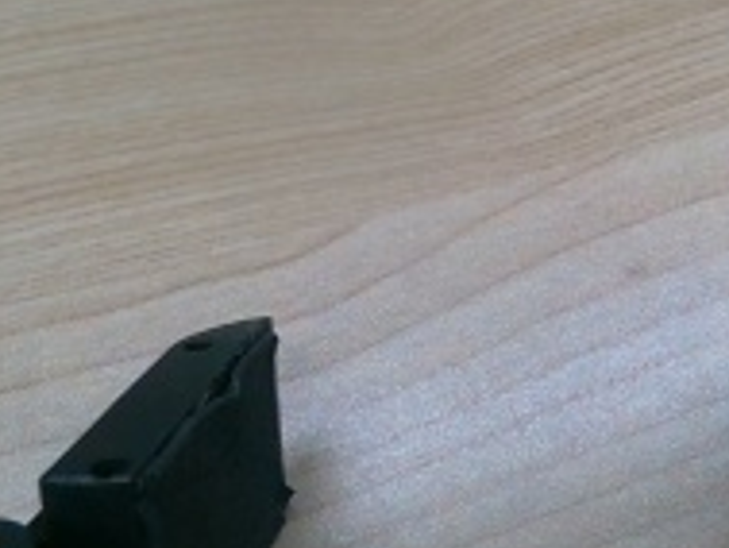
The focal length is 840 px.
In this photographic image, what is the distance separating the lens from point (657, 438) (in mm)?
104

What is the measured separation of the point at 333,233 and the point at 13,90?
6.4 centimetres

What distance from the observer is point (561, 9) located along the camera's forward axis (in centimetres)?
15.0

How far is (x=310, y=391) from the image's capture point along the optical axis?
4.48 inches

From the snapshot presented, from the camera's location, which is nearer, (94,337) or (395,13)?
(94,337)

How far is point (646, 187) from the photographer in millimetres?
127

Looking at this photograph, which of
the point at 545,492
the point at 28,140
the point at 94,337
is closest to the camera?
the point at 545,492

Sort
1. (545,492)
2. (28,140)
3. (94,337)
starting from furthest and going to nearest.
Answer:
(28,140)
(94,337)
(545,492)

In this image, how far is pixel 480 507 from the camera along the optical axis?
0.336ft

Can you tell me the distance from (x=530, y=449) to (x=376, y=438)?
2.0 cm

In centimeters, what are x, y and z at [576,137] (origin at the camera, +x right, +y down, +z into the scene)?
(3.4, -2.2, 13.3)

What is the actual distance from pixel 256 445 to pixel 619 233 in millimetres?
66

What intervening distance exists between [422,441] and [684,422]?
0.035 m

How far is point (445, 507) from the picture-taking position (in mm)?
103

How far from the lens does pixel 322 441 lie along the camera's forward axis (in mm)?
110

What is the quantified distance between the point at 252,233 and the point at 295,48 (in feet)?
0.129

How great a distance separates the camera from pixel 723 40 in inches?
5.59

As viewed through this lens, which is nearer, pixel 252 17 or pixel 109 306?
pixel 109 306

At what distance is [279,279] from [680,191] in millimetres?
62

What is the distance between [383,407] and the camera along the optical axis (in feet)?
0.365

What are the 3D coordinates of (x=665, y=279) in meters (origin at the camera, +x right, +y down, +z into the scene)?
(0.044, 0.001, 0.117)

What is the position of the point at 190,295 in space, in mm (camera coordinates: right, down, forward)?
(-24, 3, 125)
